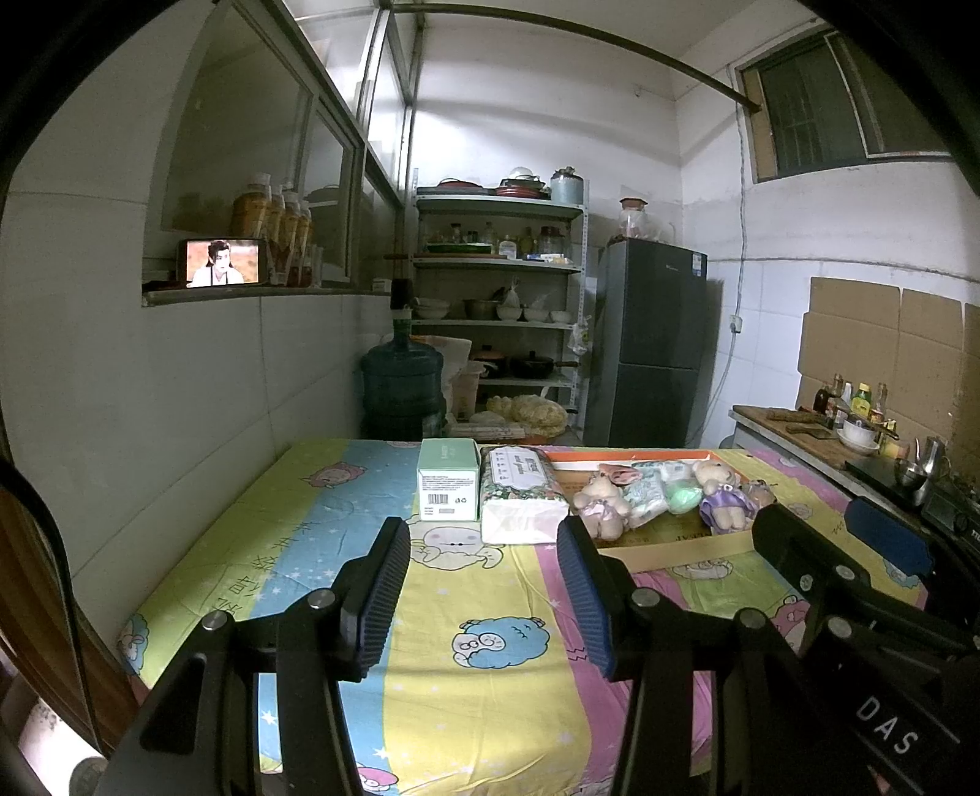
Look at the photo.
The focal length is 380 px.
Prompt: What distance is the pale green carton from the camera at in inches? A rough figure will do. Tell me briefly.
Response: About 15 inches.

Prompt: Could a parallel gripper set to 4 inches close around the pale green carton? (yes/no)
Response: yes

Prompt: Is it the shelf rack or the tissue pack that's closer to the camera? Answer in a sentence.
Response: The nearer one is the tissue pack.

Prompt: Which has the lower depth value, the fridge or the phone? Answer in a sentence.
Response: I'd say the phone.

